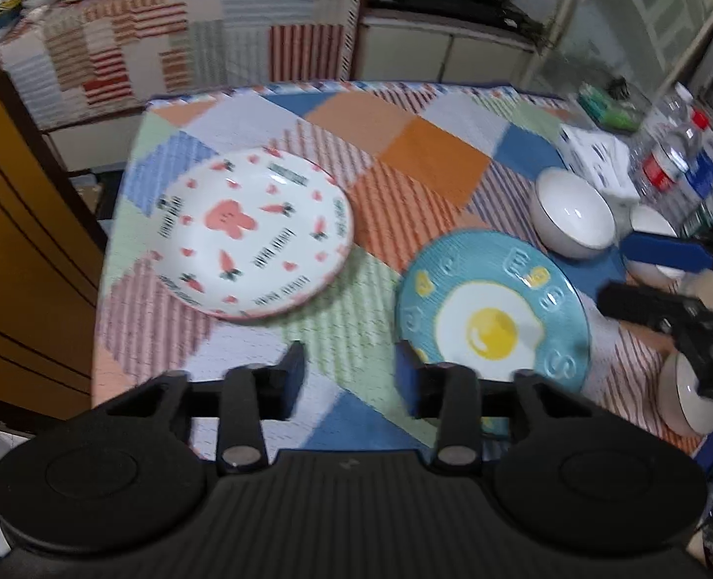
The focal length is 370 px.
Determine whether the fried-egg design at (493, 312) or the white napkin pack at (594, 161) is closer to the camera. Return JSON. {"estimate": "fried-egg design"}
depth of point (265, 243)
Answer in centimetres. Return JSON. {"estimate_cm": 35.0}
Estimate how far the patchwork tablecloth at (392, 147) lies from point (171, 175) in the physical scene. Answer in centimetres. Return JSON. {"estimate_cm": 28.0}
